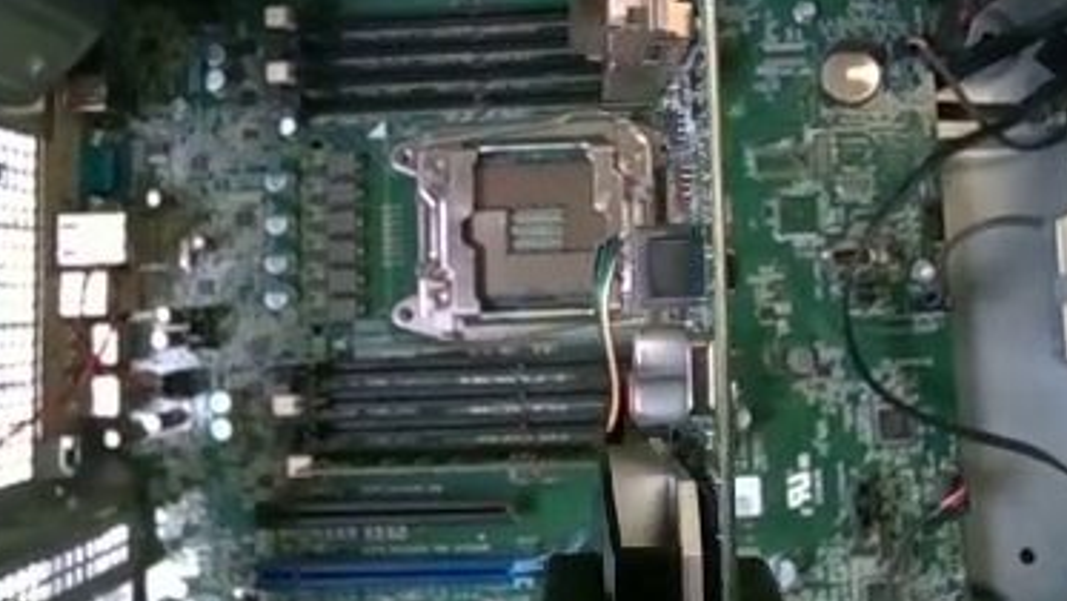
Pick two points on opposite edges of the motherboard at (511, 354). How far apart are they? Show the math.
Physical size: about 28.8 cm
Opposite edges: (124, 369), (945, 339)
Size in pixels = sqrt((945 - 124)^2 + (369 - 339)^2) = 822 px
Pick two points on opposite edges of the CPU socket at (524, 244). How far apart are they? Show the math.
Physical size: about 7.3 cm
Opposite edges: (524, 127), (524, 333)
Size in pixels = 333 - 127 = 206 px
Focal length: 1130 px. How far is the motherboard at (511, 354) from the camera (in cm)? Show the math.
Depth = focal length * physical size / size in pixels = 1130 * 28.8 / 822 = 39.6 cm
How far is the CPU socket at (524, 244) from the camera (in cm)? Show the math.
Depth = focal length * physical size / size in pixels = 1130 * 7.3 / 206 = 40.0 cm
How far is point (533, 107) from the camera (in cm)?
40.4
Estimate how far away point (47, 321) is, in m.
0.373
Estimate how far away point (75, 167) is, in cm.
39.8
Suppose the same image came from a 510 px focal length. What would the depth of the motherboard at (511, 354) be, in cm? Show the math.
Depth = focal length * physical size / size in pixels = 510 * 28.8 / 822 = 17.9 cm
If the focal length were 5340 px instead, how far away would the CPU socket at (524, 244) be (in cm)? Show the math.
Depth = focal length * physical size / size in pixels = 5340 * 7.3 / 206 = 189.2 cm
